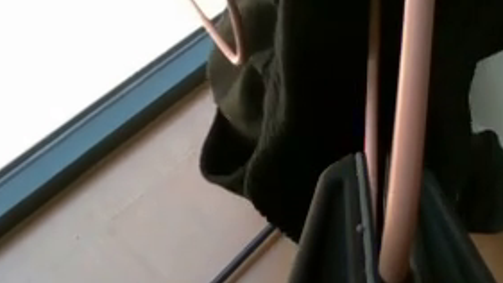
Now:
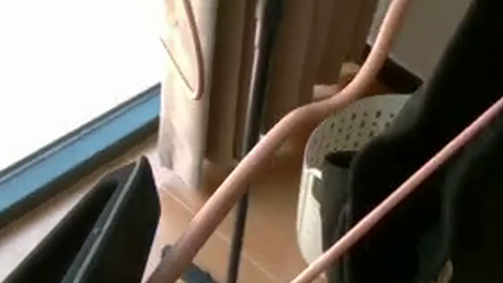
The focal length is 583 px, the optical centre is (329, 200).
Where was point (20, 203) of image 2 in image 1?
[106, 140]
